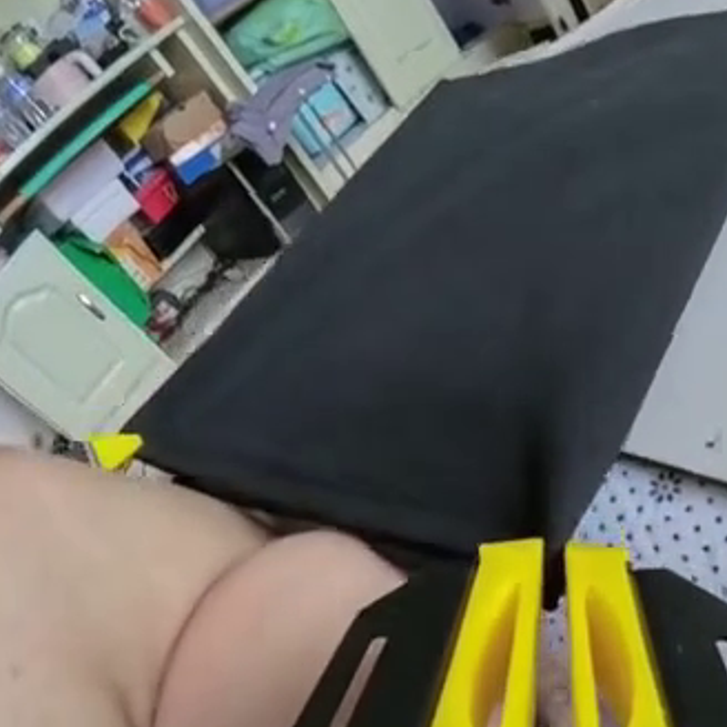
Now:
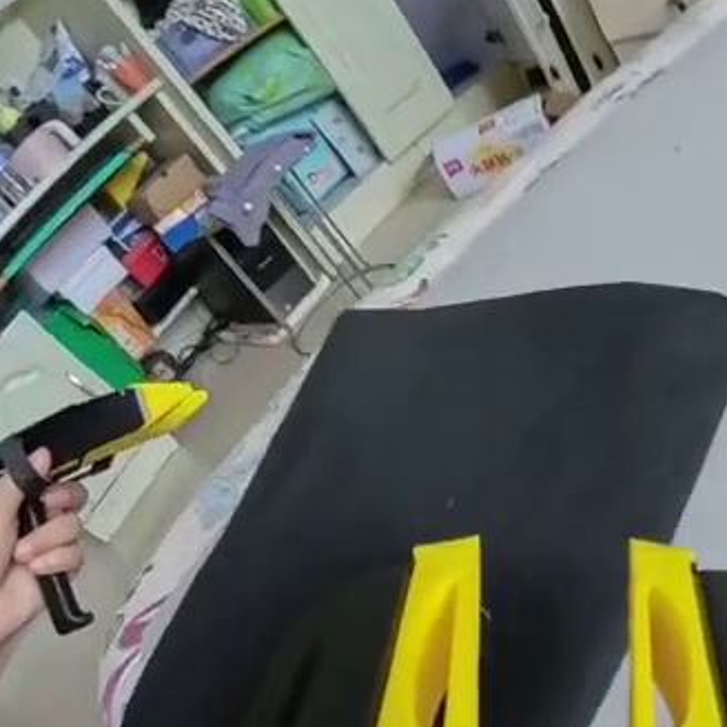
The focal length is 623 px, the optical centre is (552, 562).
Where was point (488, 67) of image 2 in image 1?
[493, 28]
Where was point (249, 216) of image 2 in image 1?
[272, 135]
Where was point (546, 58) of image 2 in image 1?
[555, 11]
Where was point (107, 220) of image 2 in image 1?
[120, 156]
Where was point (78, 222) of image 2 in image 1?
[92, 156]
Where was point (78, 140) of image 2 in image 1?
[99, 71]
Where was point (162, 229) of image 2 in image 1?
[177, 161]
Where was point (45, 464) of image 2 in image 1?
moved
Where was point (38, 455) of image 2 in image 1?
moved
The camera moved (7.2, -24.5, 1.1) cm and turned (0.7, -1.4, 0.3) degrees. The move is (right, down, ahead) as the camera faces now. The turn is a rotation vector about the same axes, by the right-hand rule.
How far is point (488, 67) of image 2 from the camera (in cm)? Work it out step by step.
In image 1: (493, 28)
Lens distortion: too large to triangulate
Estimated depth ≈ 259.0 cm
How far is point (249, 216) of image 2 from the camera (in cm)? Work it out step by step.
In image 1: (272, 135)
Lens distortion: too large to triangulate
Estimated depth ≈ 150.5 cm
